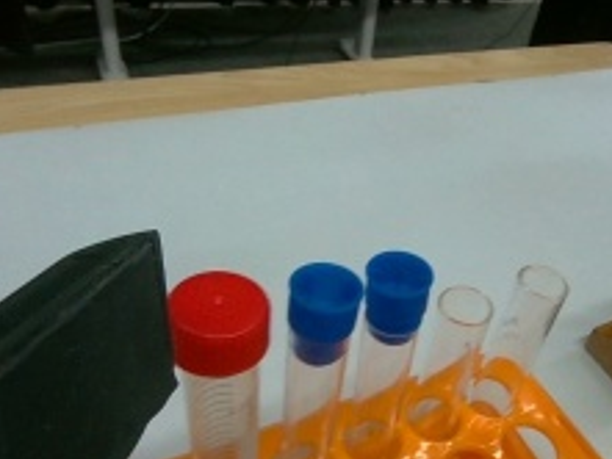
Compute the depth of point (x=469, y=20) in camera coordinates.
Roughly 240.4 cm from the viewpoint.
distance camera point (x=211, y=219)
The camera is 33.8 cm from point (x=211, y=219).
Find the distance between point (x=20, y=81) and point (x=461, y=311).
I get 183.1 cm.
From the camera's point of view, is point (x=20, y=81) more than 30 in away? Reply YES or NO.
YES.
